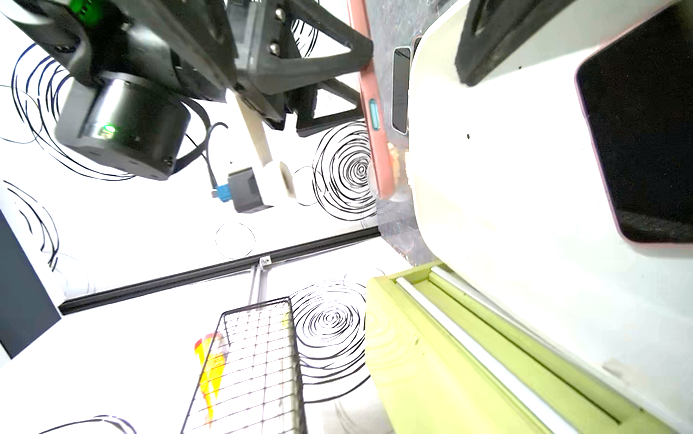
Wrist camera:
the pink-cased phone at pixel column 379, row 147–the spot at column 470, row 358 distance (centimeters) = 19.1
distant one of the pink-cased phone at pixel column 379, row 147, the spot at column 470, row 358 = spot at column 470, row 358
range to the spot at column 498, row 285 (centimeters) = 26.8
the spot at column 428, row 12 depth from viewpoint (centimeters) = 38.8
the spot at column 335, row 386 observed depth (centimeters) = 40.4
